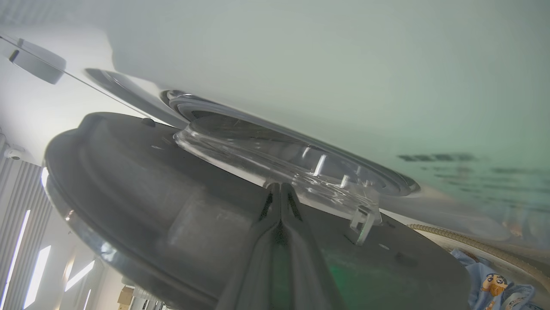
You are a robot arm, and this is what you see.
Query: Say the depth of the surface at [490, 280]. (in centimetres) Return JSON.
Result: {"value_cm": 34.1}
